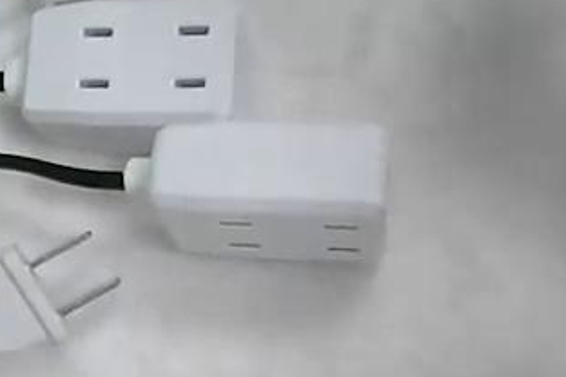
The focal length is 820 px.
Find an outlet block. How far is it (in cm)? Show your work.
Location: (265, 187)
Opposite edges: (142, 187), (383, 195)
Span in the image = sqrt((383 - 142)^2 + (195 - 187)^2) = 241 px
True span ≈ 4.6 cm
Depth = focal length * true span / span in the image = 820 * 4.6 / 241 = 15.7 cm
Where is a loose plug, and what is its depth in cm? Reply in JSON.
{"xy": [19, 299], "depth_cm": 17.1}
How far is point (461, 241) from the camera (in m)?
0.175
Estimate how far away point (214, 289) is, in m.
0.178
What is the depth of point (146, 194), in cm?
16.1
